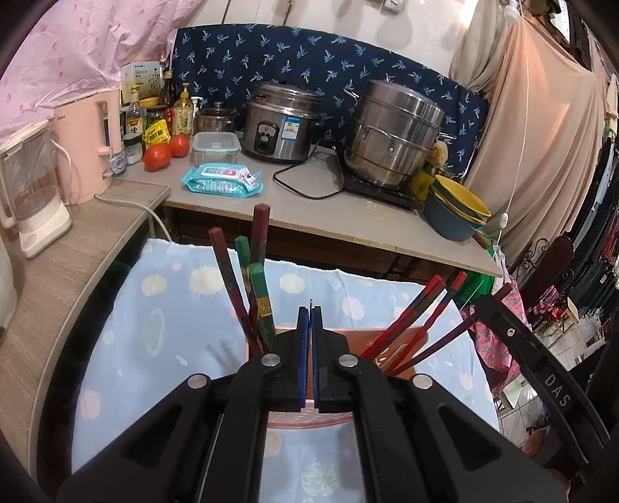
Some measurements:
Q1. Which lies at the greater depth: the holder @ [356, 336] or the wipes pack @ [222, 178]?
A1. The wipes pack

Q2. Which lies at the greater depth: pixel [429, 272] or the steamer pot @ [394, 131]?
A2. Pixel [429, 272]

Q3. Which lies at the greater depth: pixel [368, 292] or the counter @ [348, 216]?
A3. The counter @ [348, 216]

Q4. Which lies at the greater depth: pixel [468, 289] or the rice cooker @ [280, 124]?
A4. Pixel [468, 289]

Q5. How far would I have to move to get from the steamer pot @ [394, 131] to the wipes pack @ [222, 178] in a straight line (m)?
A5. 0.483 m

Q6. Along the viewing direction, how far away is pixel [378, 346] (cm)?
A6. 21.2 cm

